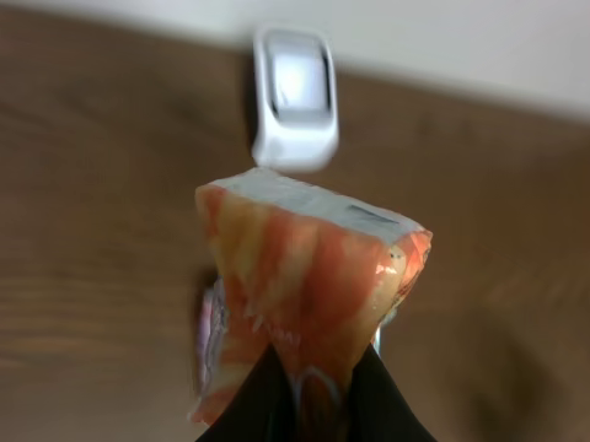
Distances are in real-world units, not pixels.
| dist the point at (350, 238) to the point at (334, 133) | 37.6 cm |
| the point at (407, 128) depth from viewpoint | 57.1 cm |
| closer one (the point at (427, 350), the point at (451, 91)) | the point at (427, 350) |
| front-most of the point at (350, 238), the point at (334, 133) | the point at (350, 238) |
